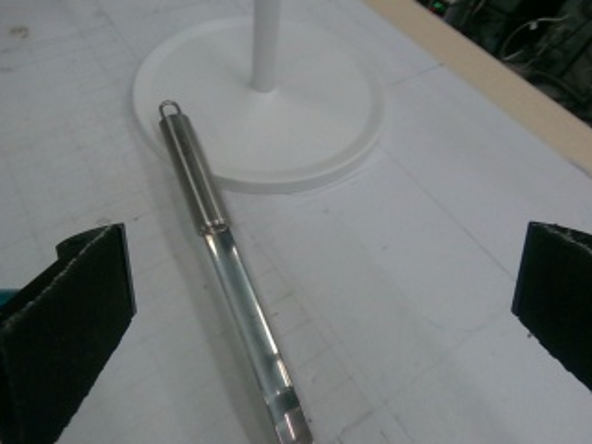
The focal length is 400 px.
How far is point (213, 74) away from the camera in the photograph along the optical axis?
0.34 metres

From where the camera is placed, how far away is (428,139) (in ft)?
1.11

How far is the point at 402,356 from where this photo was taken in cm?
23.2

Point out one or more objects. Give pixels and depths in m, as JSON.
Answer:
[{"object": "shaft", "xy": [228, 269], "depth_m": 0.236}]

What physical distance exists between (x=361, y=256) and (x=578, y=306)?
0.19m

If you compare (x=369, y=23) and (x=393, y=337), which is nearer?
(x=393, y=337)

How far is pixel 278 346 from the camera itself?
226mm

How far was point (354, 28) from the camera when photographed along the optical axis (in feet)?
1.38

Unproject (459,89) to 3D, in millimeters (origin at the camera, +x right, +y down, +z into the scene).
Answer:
(153, -124, 381)

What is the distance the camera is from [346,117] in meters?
0.32

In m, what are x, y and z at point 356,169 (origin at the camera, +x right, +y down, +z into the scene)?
(0.045, -0.040, 0.309)

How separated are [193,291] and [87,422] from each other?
3.32 inches

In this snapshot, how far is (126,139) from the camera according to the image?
0.983 ft

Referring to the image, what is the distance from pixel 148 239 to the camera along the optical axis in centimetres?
25.5

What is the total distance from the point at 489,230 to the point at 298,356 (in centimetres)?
16.5

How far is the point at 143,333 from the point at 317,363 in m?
0.10

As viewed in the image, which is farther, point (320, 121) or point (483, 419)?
point (320, 121)
